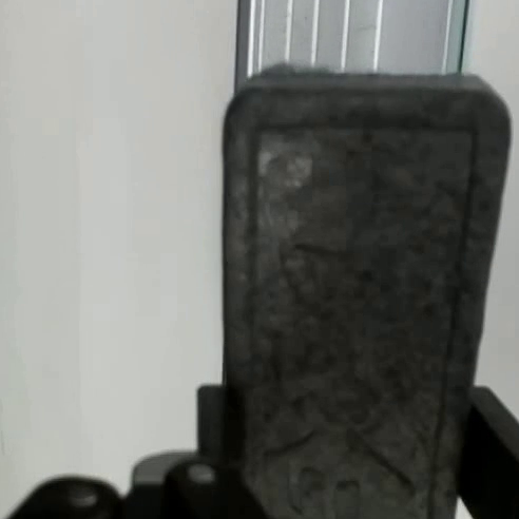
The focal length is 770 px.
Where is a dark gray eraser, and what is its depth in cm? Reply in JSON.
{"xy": [363, 273], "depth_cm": 14.0}
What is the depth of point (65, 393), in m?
0.547
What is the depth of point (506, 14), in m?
0.243
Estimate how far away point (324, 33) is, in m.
0.243
